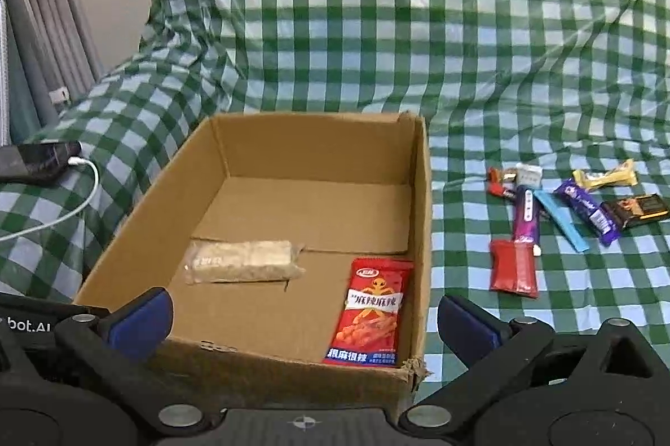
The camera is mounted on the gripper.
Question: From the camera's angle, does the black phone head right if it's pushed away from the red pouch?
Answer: no

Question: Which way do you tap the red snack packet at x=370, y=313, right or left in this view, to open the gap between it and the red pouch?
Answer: left

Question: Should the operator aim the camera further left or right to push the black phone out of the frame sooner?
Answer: right

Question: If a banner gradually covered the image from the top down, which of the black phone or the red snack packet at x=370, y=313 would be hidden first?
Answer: the black phone

